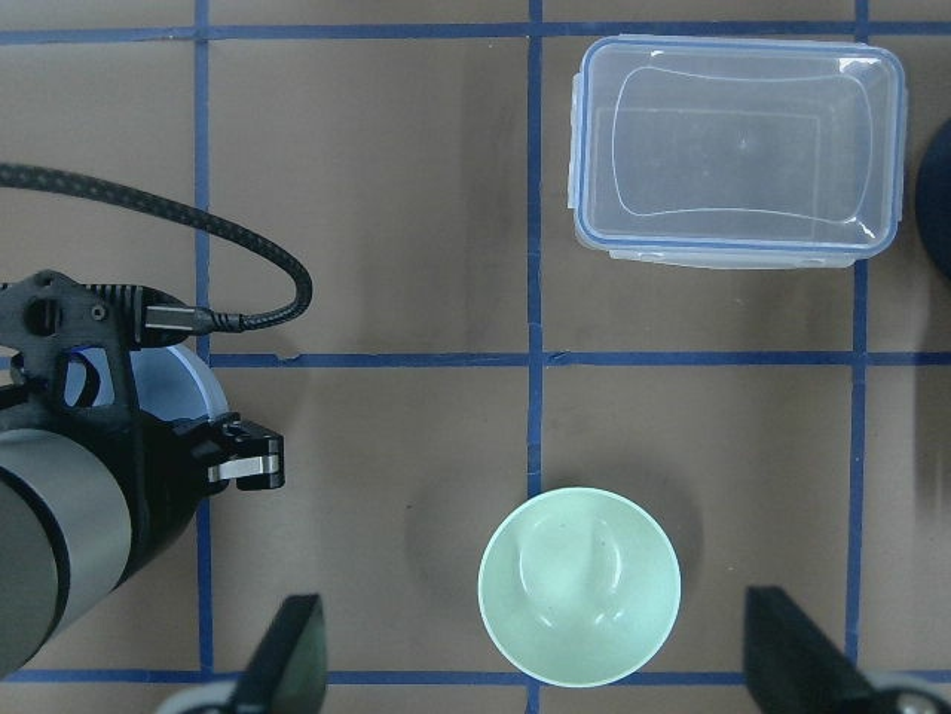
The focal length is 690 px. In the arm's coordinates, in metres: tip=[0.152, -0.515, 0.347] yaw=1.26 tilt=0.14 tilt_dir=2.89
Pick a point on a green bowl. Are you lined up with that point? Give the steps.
Green bowl: at (580, 571)
Going straight down, the gripper lands at: (501, 448)
Error right in the image: about 0.055 m
Error up in the image: about -0.089 m
Image right, in the arm's axes = (cos(yaw), sin(yaw)) = (cos(1.26), sin(1.26)) = (0.306, 0.952)
Image up, in the arm's axes = (-sin(yaw), cos(yaw)) = (-0.952, 0.306)
Move = error right * image right + error up * image up = 0.055 * (0.306, 0.952) + (-0.089) * (-0.952, 0.306) = (0.102, 0.025) m
New position = tip + move = (0.152, -0.515) + (0.102, 0.025) = (0.254, -0.490) m
Length of the move = sqrt(0.102^2 + 0.025^2) = 0.105 m
Lined up (within 0.02 m)? 0.105 >= 0.02, so no
